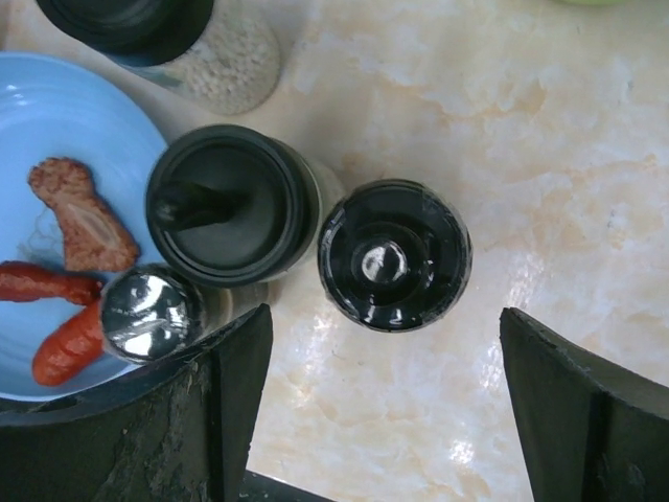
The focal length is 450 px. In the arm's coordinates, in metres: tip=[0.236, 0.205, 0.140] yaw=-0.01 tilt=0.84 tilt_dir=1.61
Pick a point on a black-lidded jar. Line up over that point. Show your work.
Black-lidded jar: at (395, 240)
Going straight down, the gripper lands at: (388, 310)
Error right in the image ≈ 0.003 m
Error up in the image ≈ 0.025 m
Image right, in the arm's axes = (cos(yaw), sin(yaw)) = (cos(-0.01), sin(-0.01)) = (1.000, -0.010)
Image up, in the arm's axes = (-sin(yaw), cos(yaw)) = (0.010, 1.000)
Move = error right × image right + error up × image up = 0.003 × (1.000, -0.010) + 0.025 × (0.010, 1.000) = (0.003, 0.025) m
New position = tip + move = (0.236, 0.205) + (0.003, 0.025) = (0.239, 0.230) m
Distance to move = √(0.003² + 0.025²) = 0.025 m
Lined up before the move (within 0.02 m)? 0.025 ≥ 0.02, so no
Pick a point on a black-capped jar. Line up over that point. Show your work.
Black-capped jar: at (241, 198)
Going straight down, the gripper lands at: (388, 310)
Error right in the image ≈ -0.053 m
Error up in the image ≈ 0.040 m
Image right, in the arm's axes = (cos(yaw), sin(yaw)) = (cos(-0.01), sin(-0.01)) = (1.000, -0.010)
Image up, in the arm's axes = (-sin(yaw), cos(yaw)) = (0.010, 1.000)
Move = error right × image right + error up × image up = -0.053 × (1.000, -0.010) + 0.040 × (0.010, 1.000) = (-0.053, 0.041) m
New position = tip + move = (0.236, 0.205) + (-0.053, 0.041) = (0.183, 0.246) m
Distance to move = √((-0.053)² + 0.041²) = 0.067 m
Lined up before the move (within 0.02 m)? 0.067 ≥ 0.02, so no
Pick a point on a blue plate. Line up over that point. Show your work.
Blue plate: at (38, 109)
Going straight down, the gripper lands at: (388, 310)
Error right in the image ≈ -0.217 m
Error up in the image ≈ 0.102 m
Image right, in the arm's axes = (cos(yaw), sin(yaw)) = (cos(-0.01), sin(-0.01)) = (1.000, -0.010)
Image up, in the arm's axes = (-sin(yaw), cos(yaw)) = (0.010, 1.000)
Move = error right × image right + error up × image up = -0.217 × (1.000, -0.010) + 0.102 × (0.010, 1.000) = (-0.216, 0.104) m
New position = tip + move = (0.236, 0.205) + (-0.216, 0.104) = (0.020, 0.309) m
Distance to move = √((-0.216)² + 0.104²) = 0.240 m
Lined up before the move (within 0.02 m)? 0.240 ≥ 0.02, so no
